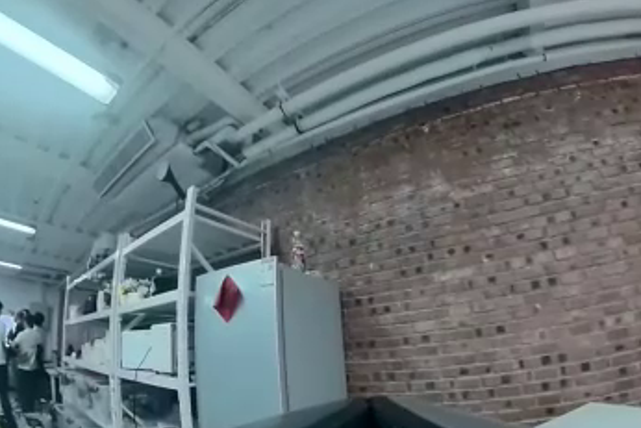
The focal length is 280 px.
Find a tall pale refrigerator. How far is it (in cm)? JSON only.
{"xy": [275, 358], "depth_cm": 94.1}
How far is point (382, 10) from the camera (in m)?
1.25
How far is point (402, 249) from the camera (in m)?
1.43
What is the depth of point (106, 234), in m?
2.07
